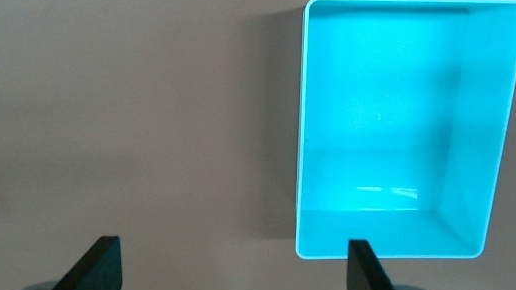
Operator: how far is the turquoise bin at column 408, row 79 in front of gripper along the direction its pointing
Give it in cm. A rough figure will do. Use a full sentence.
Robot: The approach-axis offset between the TCP and the turquoise bin at column 408, row 79 is 37cm.
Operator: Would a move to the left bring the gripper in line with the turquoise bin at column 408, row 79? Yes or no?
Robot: No
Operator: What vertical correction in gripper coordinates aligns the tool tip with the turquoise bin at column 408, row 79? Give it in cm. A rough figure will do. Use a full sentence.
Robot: The TCP, moving up or down in the tool frame to center on the turquoise bin at column 408, row 79, needs to go 5cm up.
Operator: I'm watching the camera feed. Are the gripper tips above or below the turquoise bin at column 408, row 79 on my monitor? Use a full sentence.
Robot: The gripper tips appear below the turquoise bin at column 408, row 79 in the photo.
